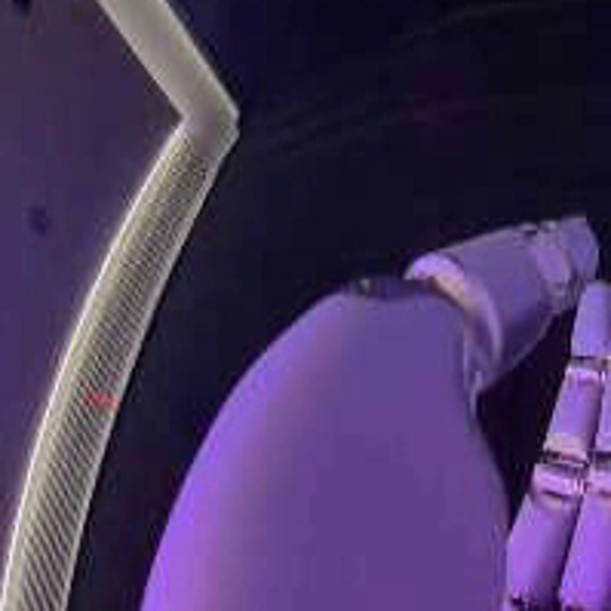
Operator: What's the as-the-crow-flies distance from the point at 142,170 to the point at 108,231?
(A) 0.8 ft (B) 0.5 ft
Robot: A
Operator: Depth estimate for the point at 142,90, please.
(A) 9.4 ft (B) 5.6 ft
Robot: B
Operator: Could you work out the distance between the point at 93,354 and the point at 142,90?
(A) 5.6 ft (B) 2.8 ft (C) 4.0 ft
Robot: B
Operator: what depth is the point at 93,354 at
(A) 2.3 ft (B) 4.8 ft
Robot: B
